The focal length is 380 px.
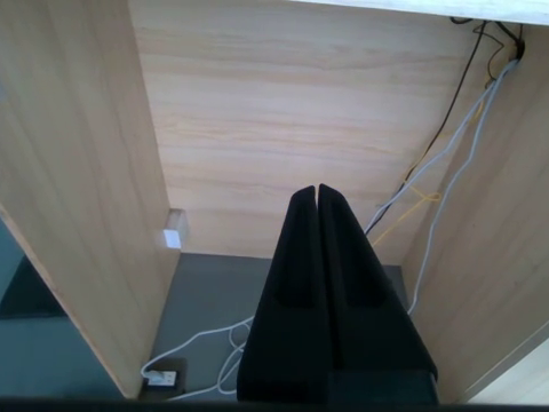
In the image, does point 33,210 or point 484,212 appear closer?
point 33,210

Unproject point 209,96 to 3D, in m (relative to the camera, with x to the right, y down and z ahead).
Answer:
(-0.140, -0.240, 0.870)

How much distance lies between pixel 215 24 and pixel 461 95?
0.530 m

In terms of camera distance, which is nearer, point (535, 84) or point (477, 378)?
point (535, 84)

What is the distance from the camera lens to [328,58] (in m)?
0.793

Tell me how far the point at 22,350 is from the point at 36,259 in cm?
67.2

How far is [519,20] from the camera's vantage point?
26.7 cm

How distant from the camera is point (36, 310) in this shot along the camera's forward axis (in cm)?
108.6

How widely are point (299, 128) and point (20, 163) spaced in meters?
0.580

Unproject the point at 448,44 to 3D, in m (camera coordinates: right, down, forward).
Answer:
(0.347, -0.319, 0.759)

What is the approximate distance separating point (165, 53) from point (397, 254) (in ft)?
2.857

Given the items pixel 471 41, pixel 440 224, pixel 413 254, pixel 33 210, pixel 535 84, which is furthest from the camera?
pixel 413 254

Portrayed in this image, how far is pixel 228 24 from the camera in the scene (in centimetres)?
76.0

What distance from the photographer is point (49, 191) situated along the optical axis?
21.71 inches

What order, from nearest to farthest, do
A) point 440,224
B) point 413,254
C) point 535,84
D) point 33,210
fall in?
1. point 33,210
2. point 535,84
3. point 440,224
4. point 413,254

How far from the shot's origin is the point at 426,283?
1.029 m

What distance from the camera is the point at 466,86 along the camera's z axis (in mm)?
805

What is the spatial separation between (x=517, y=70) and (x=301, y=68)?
0.415 m

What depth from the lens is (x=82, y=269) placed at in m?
0.658

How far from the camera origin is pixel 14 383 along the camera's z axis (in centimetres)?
99.1

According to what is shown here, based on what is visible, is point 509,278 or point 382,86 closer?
point 509,278

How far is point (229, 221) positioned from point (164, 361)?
41.8 cm

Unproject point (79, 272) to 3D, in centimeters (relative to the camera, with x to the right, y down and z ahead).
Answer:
(-31.9, 11.1, 65.0)
